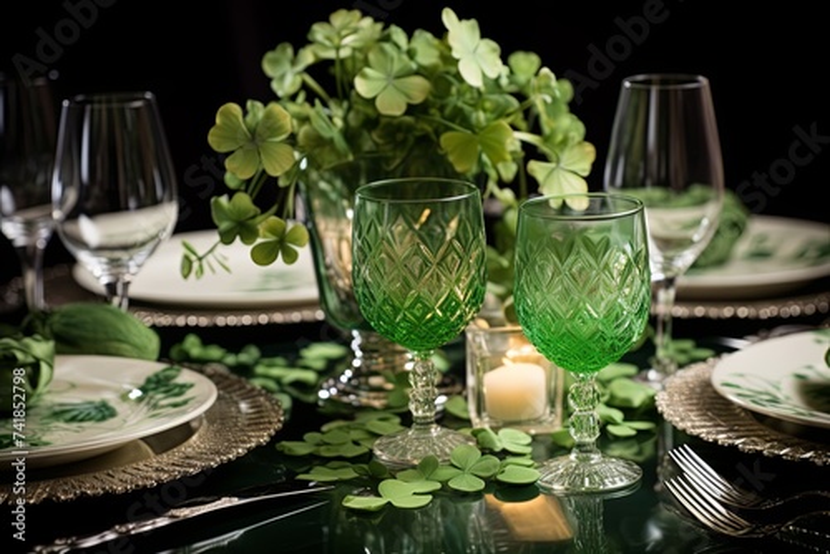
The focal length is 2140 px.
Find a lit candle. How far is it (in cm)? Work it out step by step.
Pixel: (517, 392)
Opposite edges: (485, 398), (545, 385)
Size in the image = sqrt((545 - 485)^2 + (398 - 385)^2) = 61 px
True size: about 3.7 cm
Distance = focal length * true size / size in the image = 2140 * 3.7 / 61 = 129.8 cm
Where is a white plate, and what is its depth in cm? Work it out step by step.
Pixel: (219, 281)
Opposite edges: (73, 274), (316, 281)
Size in the image = sqrt((316 - 73)^2 + (281 - 274)^2) = 243 px
True size: about 18.4 cm
Distance = focal length * true size / size in the image = 2140 * 18.4 / 243 = 162.0 cm
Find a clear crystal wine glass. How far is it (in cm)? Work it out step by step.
Pixel: (668, 183)
Opposite edges: (664, 73), (671, 372)
Size in the image = sqrt((671 - 664)^2 + (372 - 73)^2) = 299 px
True size: about 19.7 cm
Distance = focal length * true size / size in the image = 2140 * 19.7 / 299 = 141.0 cm
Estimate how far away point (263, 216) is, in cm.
133.2
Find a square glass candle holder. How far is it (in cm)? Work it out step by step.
Pixel: (510, 382)
Opposite edges: (470, 325), (550, 432)
Size in the image = sqrt((550 - 470)^2 + (432 - 325)^2) = 134 px
True size: about 8.1 cm
Distance = focal length * true size / size in the image = 2140 * 8.1 / 134 = 129.4 cm
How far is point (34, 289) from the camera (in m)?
1.67
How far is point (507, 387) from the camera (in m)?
1.30
